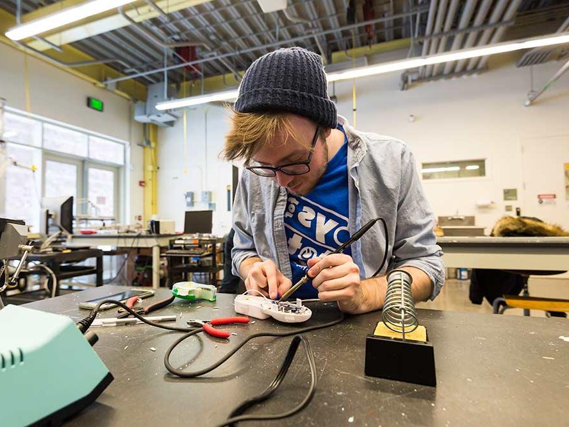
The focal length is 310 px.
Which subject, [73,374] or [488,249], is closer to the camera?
[73,374]

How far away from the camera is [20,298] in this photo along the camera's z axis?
2.16 meters

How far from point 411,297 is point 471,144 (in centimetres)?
522

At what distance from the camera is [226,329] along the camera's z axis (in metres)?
0.57

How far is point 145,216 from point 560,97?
7408mm

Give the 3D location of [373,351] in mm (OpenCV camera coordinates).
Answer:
(110, 171, 382)

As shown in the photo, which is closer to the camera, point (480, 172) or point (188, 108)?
point (480, 172)

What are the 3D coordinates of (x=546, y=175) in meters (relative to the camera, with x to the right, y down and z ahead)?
(3.80, -0.54, 4.50)

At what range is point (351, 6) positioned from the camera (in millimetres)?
4211

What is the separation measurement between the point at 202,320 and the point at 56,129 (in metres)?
5.75

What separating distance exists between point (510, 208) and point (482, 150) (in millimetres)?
942

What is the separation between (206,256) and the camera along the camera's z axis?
3432 millimetres

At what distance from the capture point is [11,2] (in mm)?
3991

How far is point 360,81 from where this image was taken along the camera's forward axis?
17.5 ft

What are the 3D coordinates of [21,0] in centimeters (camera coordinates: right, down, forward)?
(-338, -274, 391)

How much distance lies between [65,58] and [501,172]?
7.02 m

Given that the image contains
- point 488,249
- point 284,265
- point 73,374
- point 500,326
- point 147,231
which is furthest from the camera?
point 147,231

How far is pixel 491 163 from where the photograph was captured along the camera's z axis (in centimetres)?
470

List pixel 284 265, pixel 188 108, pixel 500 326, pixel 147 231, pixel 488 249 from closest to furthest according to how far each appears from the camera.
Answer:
pixel 500 326 → pixel 284 265 → pixel 488 249 → pixel 147 231 → pixel 188 108

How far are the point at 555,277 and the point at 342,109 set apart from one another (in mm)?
4134

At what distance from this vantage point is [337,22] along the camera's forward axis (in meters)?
4.44

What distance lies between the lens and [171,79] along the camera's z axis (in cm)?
608

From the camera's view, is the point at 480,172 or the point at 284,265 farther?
the point at 480,172
